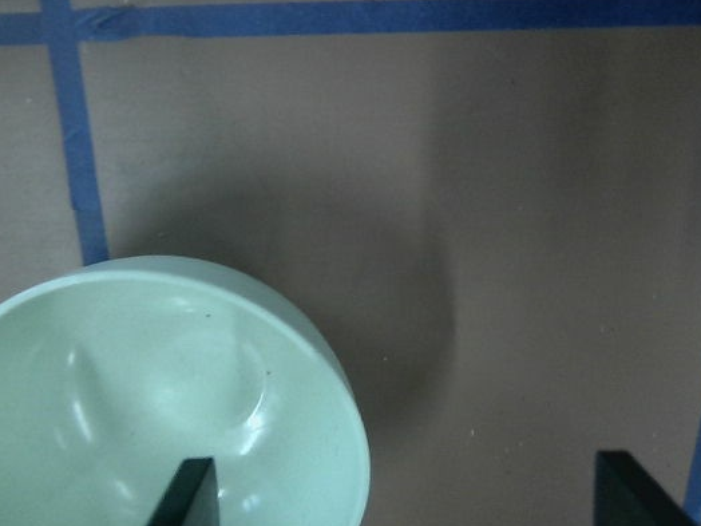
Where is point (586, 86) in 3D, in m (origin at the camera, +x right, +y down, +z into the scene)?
(0.076, -0.057, 0.198)

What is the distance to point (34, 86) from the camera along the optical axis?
0.203m

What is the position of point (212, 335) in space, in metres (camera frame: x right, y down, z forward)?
(-0.051, 0.027, 0.230)

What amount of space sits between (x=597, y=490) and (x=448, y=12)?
5.56 inches

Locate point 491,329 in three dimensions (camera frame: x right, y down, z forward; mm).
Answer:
(52, 25, 232)

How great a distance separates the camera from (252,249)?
0.730ft

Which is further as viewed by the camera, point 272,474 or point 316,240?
point 272,474

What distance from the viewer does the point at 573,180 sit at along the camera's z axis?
0.210 m

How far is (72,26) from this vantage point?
0.643 feet

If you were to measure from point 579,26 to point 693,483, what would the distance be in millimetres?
190

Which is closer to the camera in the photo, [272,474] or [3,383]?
[3,383]

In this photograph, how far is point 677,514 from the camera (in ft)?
0.378

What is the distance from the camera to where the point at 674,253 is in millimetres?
219

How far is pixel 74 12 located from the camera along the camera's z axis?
0.638 feet

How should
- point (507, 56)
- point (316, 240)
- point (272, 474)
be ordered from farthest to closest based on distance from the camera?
point (272, 474) > point (316, 240) > point (507, 56)

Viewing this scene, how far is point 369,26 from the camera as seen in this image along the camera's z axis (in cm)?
19.4

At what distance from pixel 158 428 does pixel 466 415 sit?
0.395 feet

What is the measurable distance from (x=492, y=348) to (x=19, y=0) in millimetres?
199

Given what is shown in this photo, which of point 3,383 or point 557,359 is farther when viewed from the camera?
point 557,359

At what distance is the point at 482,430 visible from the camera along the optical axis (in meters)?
0.248

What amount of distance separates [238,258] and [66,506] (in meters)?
0.109

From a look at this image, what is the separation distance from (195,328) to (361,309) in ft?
0.201

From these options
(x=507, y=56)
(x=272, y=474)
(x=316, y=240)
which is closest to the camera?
(x=507, y=56)
